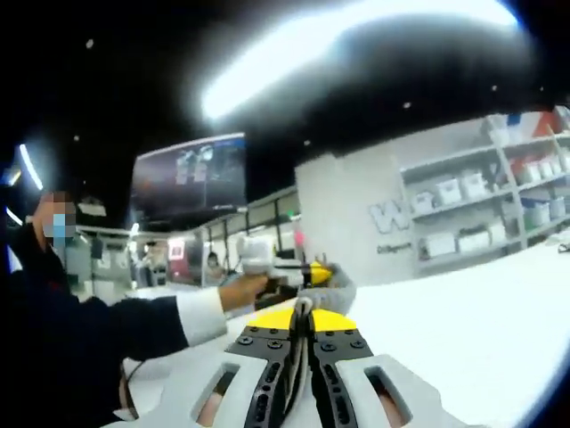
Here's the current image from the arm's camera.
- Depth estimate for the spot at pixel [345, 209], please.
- Approx. 2.89 meters
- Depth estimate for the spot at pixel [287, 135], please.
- Approx. 2.61 meters
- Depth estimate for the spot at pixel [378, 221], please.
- Approx. 2.66 meters
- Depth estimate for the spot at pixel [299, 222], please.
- Approx. 3.28 meters
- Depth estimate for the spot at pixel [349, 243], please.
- Approx. 2.82 meters
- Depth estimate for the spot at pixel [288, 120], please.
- Approx. 2.31 meters
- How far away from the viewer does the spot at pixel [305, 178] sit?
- Approx. 3.26 meters
